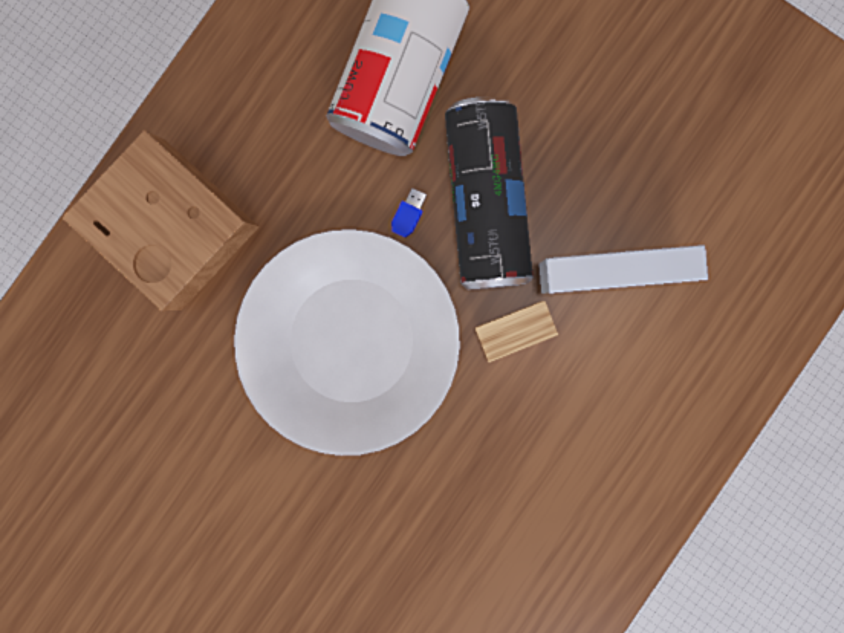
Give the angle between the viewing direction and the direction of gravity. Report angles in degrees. 5 deg
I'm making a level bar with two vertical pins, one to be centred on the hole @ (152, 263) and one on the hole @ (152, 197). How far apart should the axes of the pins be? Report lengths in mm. 48 mm
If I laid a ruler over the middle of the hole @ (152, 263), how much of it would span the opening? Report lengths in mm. 28 mm
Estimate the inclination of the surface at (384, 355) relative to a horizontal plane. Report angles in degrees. 0 deg
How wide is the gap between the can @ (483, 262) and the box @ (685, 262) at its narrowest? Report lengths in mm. 7 mm
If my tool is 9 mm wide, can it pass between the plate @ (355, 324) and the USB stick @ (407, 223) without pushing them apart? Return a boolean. true
